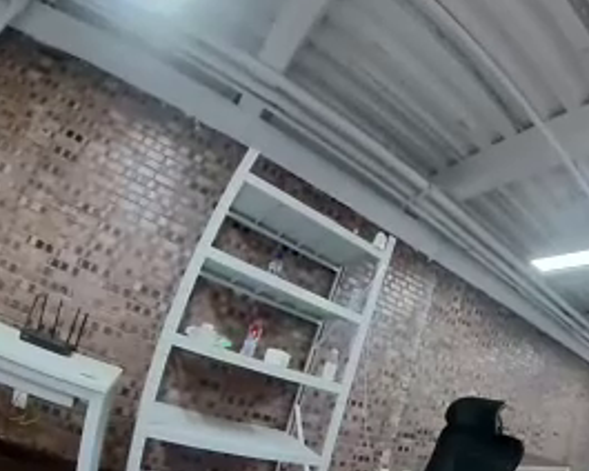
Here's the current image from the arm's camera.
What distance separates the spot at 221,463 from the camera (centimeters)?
That's 206.4 centimeters.
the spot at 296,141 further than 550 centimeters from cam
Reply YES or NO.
NO
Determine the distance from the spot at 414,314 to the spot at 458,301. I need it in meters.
Looks like 0.614 meters.
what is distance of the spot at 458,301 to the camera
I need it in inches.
It's about 120.5 inches away.
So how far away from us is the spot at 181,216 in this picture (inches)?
That's 96.3 inches.
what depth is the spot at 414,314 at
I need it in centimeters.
Approximately 283.5 centimeters.
